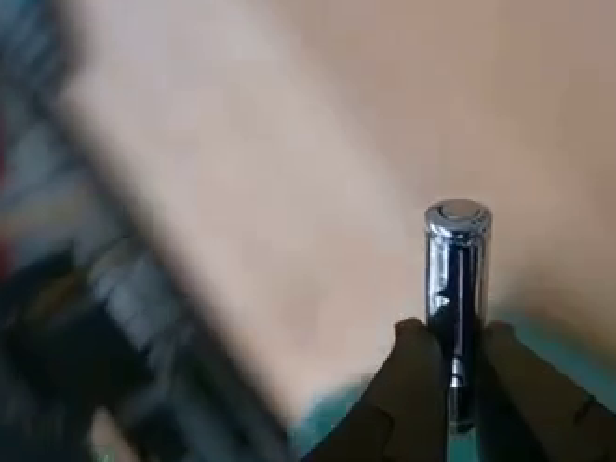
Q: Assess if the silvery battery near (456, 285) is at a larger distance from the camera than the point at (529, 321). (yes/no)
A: No.
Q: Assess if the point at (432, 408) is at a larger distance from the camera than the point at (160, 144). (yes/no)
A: No.
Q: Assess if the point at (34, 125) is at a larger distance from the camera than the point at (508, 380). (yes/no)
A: Yes.
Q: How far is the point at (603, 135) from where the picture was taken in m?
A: In this image, the depth of the point at (603, 135) is roughly 0.149 m.
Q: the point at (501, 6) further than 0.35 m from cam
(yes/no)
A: No.
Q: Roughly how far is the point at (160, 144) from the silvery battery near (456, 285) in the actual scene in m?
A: The straight-line distance between the point at (160, 144) and the silvery battery near (456, 285) is 0.335 m.
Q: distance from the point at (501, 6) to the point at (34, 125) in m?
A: The real-world distance between the point at (501, 6) and the point at (34, 125) is approximately 0.495 m.
